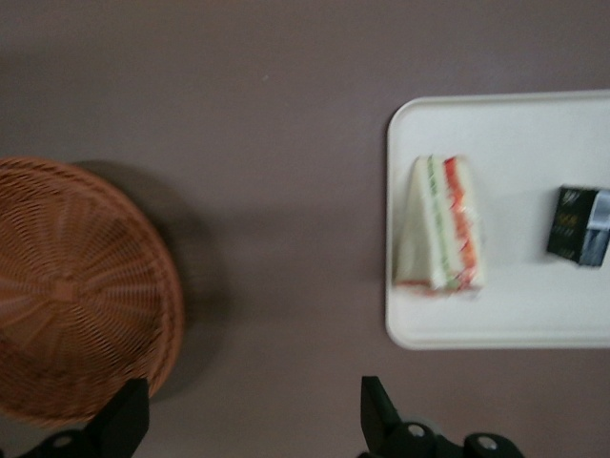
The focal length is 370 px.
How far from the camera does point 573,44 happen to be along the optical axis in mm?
366

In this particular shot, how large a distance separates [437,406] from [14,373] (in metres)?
0.487

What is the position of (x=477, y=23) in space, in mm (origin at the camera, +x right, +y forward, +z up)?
(170, 367, 211)

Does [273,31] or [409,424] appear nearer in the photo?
[409,424]

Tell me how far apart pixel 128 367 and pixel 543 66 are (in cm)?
54.6

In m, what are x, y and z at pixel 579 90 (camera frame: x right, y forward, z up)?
(0.274, 0.372, 0.145)

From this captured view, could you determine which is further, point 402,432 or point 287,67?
point 287,67

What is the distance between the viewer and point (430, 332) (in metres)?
0.416

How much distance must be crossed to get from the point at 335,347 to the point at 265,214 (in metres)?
0.173

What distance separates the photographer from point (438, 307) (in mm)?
411

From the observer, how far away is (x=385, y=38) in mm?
374

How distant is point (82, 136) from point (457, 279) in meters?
0.410

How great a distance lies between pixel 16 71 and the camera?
1.300 feet

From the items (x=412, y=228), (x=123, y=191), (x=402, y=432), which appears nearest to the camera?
(x=402, y=432)

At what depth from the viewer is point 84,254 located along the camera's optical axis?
16.08 inches

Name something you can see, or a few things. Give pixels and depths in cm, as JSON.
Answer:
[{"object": "reddish-brown wicker basket", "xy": [75, 286], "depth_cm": 41.5}, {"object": "sandwich", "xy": [440, 224], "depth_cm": 33.8}, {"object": "small black packet", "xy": [579, 224], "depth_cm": 34.6}, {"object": "cream tray", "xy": [516, 125], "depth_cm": 37.9}]

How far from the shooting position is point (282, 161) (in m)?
0.398

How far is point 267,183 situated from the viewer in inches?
15.83
